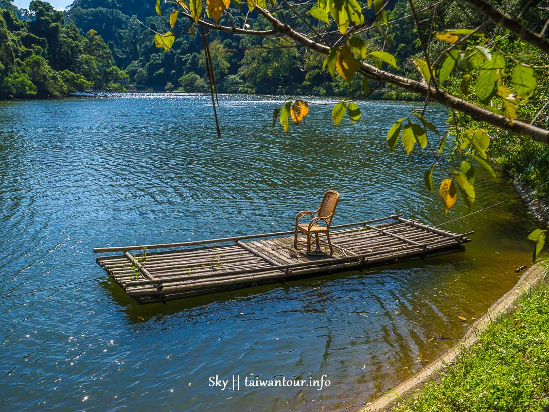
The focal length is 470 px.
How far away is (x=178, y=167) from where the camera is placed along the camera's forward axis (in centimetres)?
2532

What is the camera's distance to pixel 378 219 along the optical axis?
574 inches

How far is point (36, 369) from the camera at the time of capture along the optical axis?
26.0 feet

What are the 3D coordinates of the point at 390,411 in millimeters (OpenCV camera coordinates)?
(1431, 2531, 5828)

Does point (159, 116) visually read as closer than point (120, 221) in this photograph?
No

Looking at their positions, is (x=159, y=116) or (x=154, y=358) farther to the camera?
(x=159, y=116)

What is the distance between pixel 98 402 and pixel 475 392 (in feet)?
17.5

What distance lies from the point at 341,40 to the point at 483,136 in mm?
892

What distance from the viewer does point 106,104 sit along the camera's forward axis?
7043 centimetres

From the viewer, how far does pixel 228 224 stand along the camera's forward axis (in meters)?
15.9

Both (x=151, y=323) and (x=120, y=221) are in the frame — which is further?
(x=120, y=221)

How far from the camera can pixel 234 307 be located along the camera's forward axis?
998cm

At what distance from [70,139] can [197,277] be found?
94.3ft

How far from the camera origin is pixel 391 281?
11241 millimetres

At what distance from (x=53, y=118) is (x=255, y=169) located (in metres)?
33.2

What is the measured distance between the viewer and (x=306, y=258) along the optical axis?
11352 mm

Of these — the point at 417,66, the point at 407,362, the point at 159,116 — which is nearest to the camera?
the point at 417,66

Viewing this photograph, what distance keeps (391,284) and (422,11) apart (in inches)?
368

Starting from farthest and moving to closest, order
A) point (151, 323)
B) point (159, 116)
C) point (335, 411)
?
point (159, 116) → point (151, 323) → point (335, 411)

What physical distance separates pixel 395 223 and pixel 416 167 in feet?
37.5

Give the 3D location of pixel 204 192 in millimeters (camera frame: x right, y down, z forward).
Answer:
(-3004, -581, 20079)

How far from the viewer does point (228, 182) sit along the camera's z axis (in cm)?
2192

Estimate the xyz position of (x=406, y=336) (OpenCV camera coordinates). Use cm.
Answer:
(244, 240, 872)
